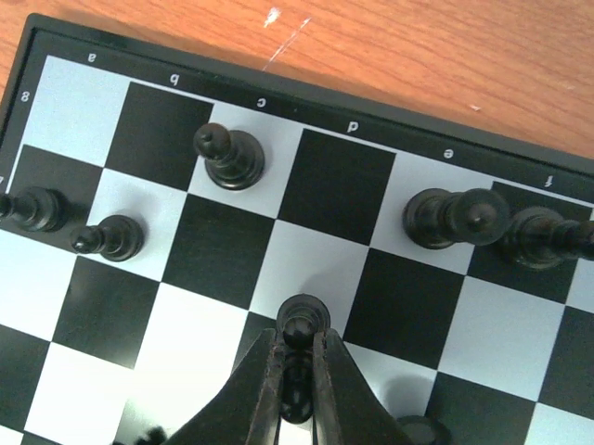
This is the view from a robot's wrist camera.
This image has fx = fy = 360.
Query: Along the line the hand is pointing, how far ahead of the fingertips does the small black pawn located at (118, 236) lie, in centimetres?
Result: Looks like 2.7 centimetres.
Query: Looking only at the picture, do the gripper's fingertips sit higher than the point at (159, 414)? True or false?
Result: True.
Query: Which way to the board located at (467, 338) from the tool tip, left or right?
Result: I'd say right.
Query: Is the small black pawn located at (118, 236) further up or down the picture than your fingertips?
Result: The small black pawn located at (118, 236) is further up in the picture.
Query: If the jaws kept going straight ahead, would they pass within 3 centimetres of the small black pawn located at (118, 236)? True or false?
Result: False
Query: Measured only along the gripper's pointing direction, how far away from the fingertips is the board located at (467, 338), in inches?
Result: Something like 0.6 inches.
